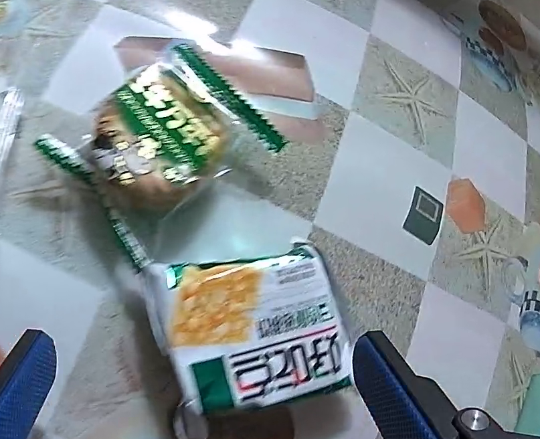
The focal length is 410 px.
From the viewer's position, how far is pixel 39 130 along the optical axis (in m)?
0.149

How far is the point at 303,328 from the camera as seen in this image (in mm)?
138

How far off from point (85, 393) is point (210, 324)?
58mm

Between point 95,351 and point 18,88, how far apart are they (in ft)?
0.390

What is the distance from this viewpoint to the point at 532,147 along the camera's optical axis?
0.791 feet

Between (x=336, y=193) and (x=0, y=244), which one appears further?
(x=336, y=193)

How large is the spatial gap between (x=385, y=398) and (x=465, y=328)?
0.390ft

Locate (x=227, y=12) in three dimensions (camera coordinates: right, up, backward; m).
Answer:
(-0.019, 0.106, -0.190)

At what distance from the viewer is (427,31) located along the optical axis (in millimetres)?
233

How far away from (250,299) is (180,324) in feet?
0.081

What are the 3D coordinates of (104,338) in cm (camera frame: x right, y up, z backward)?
(-6.1, -4.5, -14.0)

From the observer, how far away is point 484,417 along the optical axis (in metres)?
0.075

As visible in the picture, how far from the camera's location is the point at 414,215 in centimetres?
19.3

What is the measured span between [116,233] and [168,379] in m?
0.059

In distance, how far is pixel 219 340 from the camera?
129mm

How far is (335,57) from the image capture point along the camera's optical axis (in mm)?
202

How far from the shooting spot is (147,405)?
13.9cm

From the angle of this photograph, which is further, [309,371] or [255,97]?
[255,97]

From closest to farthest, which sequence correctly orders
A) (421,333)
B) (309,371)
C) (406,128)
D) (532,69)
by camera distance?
(309,371) → (421,333) → (406,128) → (532,69)

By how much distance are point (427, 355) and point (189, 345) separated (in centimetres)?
11.7

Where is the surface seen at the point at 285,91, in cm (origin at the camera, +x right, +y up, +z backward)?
(0.8, 6.0, -18.8)

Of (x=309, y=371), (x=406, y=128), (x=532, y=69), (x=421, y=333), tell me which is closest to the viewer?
(x=309, y=371)

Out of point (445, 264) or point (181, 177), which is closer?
point (181, 177)
